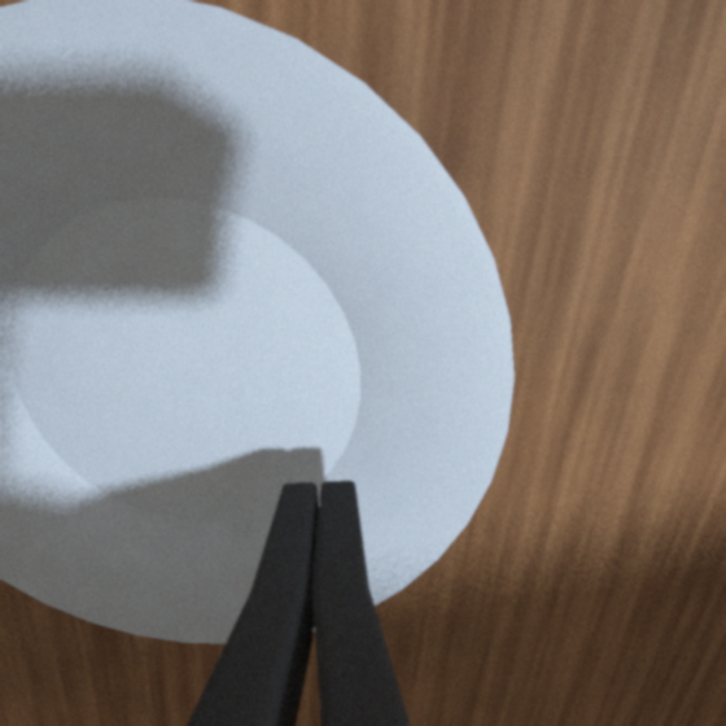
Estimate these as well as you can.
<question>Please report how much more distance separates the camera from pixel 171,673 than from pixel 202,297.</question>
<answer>5.3 centimeters</answer>
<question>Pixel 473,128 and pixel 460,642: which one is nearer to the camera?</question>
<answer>pixel 473,128</answer>
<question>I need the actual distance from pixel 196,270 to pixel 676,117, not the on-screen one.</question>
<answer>10.3 centimeters</answer>
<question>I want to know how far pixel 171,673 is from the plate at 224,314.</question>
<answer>12.9 centimeters</answer>
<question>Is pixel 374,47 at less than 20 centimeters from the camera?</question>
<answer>yep</answer>
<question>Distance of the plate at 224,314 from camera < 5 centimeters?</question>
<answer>nope</answer>
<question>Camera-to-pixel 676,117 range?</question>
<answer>9.8 centimeters</answer>
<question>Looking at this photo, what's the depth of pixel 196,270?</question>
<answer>10.9 centimeters</answer>
